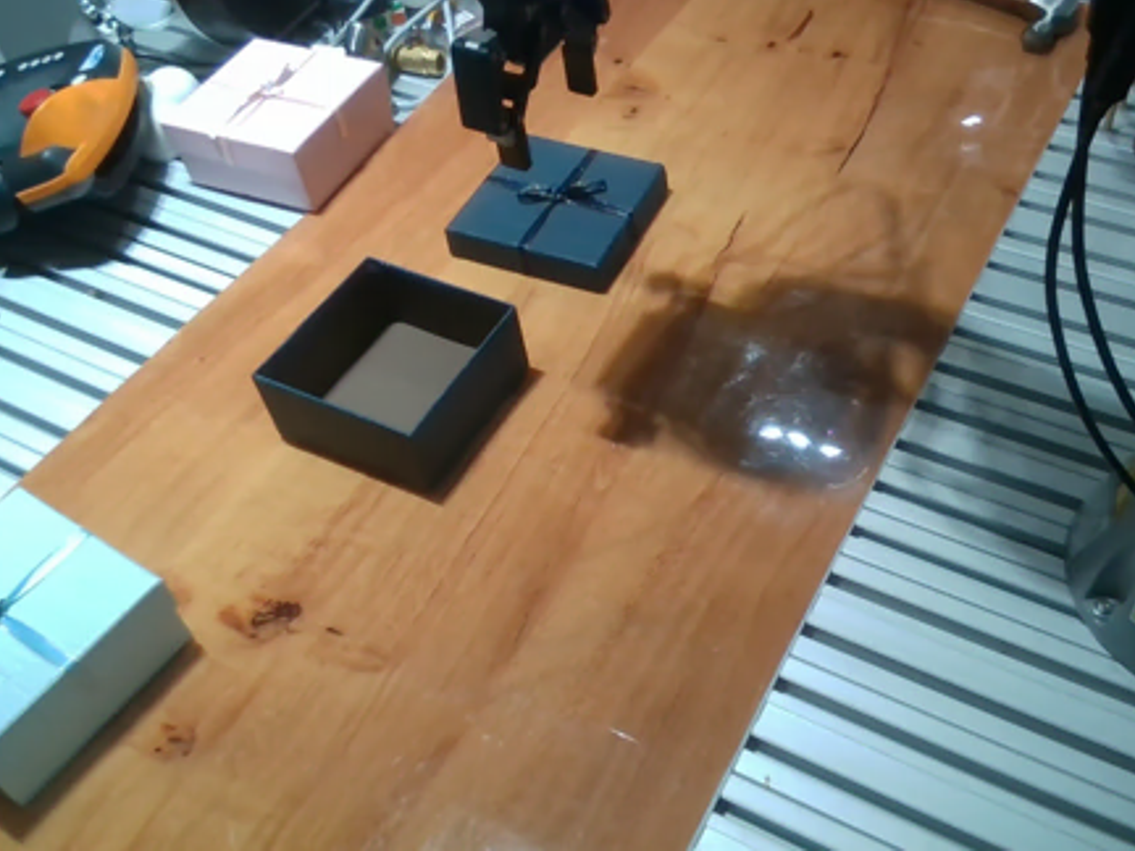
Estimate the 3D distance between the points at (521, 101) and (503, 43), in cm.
4.2
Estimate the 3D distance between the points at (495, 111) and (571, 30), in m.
0.091
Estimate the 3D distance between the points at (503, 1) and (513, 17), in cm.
1.5
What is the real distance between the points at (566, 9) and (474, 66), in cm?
8.2
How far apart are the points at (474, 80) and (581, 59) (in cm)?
11.9
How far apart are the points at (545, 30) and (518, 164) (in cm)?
9.2
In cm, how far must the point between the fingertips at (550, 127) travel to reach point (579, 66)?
4.9
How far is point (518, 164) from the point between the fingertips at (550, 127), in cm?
5.1
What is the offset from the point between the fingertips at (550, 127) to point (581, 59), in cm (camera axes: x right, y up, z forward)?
2.2, 4.8, 0.1
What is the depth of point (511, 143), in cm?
79.0
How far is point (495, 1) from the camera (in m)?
0.732
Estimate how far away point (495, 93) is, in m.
0.745
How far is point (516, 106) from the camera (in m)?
0.772
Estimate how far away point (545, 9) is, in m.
0.770
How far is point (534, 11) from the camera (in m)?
0.760
